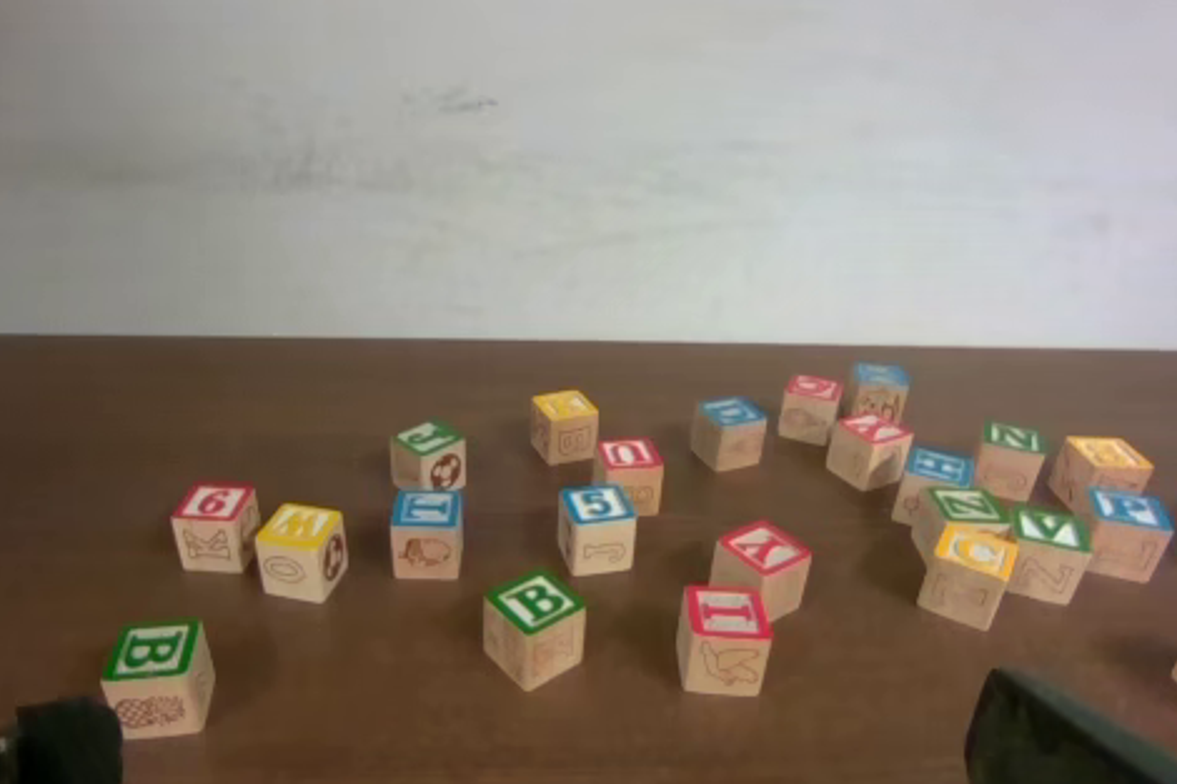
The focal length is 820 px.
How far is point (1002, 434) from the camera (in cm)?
44.1
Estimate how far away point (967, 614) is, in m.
0.353
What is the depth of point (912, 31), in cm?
51.0
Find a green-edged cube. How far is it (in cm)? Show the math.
Pixel: (159, 680)
Opposite edges: (152, 625), (163, 735)
Span in the image = √((163 − 152)² + (735 − 625)²) = 111 px
True span ≈ 4.0 cm
Distance = focal length × true span ÷ span in the image = 820 × 4.0 ÷ 111 = 29.5 cm
